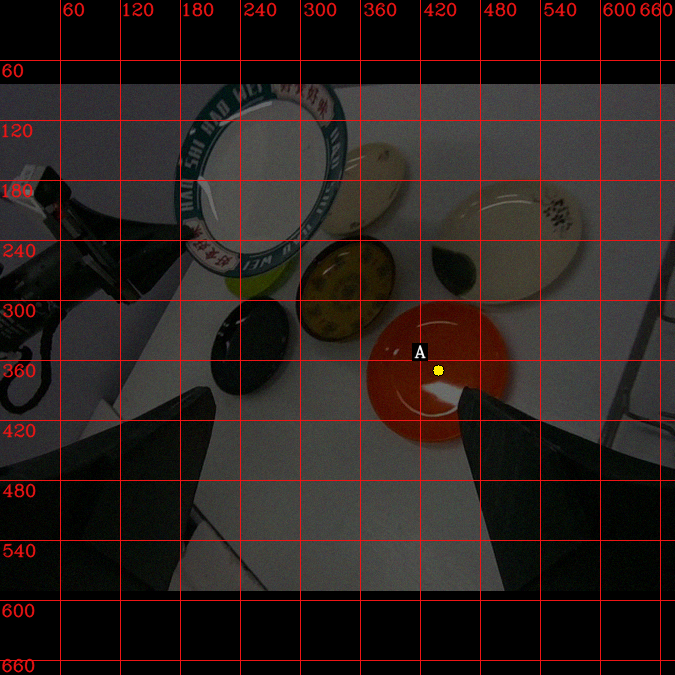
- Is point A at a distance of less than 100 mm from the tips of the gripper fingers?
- no
